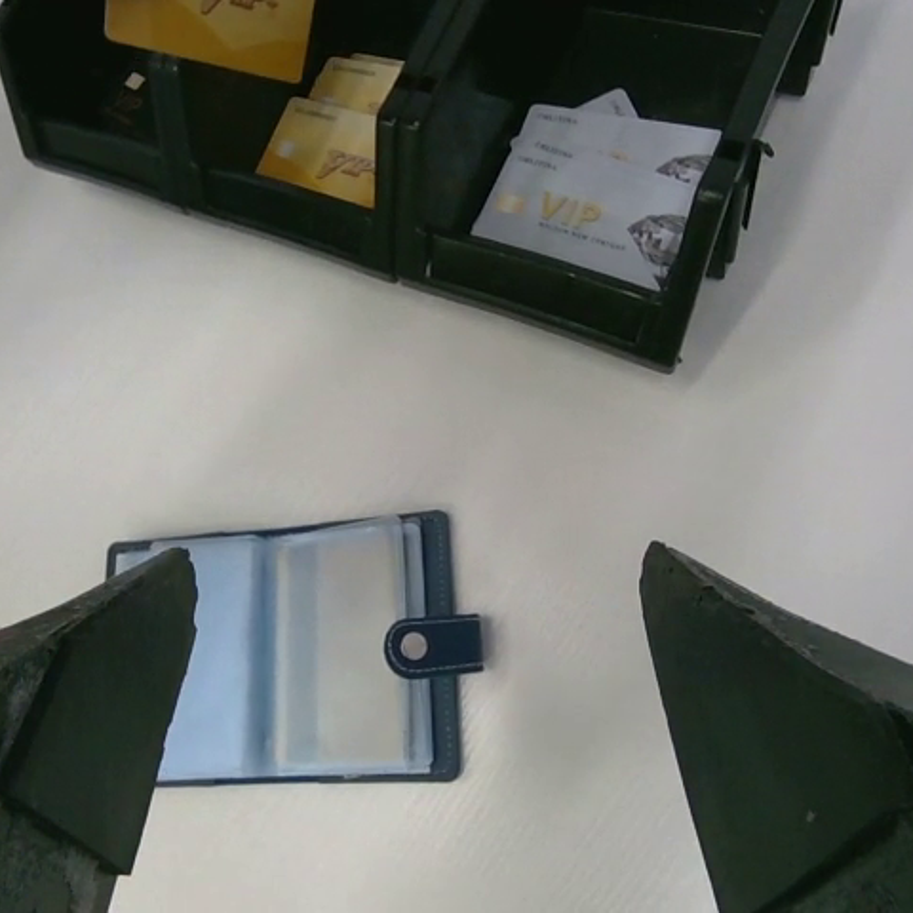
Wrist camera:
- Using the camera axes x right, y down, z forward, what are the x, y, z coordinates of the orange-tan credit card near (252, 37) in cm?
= (-7.4, -16.9, 29.2)
